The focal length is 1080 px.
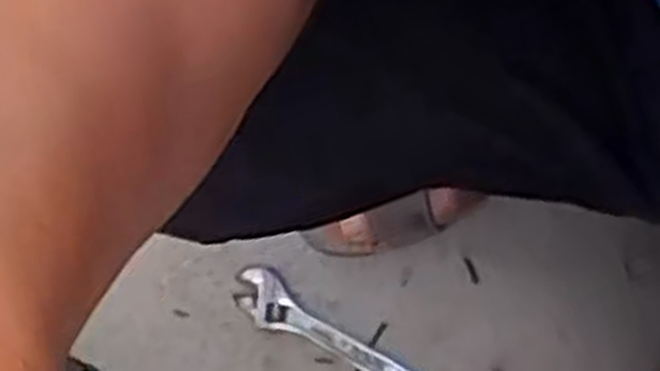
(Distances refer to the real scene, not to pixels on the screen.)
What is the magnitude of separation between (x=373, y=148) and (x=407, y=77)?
3.2cm

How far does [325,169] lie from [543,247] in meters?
0.321

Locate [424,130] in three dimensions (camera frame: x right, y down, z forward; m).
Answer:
(0.038, -0.022, 0.447)

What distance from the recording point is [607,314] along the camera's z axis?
28.28 inches

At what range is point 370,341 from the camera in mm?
719

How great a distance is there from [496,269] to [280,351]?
151 millimetres

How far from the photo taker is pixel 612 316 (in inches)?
28.24

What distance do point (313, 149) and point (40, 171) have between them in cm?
25.3

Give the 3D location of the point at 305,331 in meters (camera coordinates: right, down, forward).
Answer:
(-0.017, 0.096, 0.715)

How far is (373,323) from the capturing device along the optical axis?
721 millimetres

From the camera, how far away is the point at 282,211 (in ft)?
1.451

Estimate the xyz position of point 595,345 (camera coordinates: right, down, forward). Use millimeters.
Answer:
(169, 102, 718)

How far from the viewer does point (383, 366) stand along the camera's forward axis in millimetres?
719

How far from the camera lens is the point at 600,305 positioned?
719 mm

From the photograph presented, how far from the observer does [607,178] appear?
19.95 inches

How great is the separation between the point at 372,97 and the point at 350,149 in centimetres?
2.3

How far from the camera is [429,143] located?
451 millimetres
